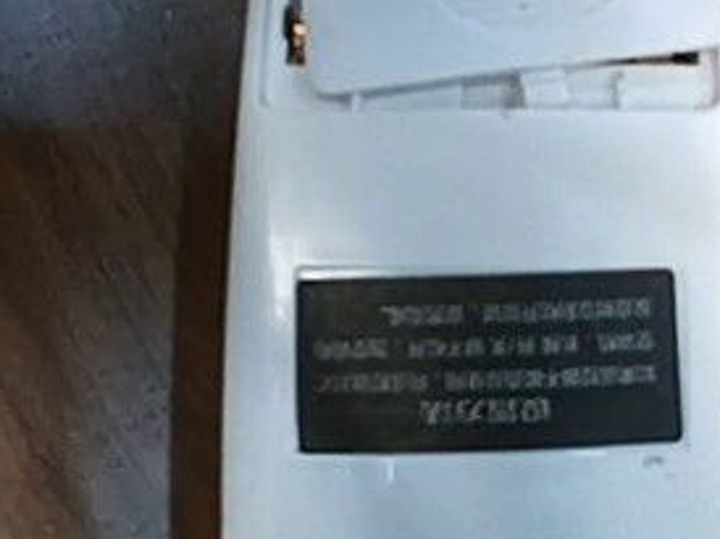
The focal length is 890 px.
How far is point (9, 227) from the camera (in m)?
0.101
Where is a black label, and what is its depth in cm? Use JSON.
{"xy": [497, 358], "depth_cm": 8.3}
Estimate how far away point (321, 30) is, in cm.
9.0
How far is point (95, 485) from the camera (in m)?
0.097
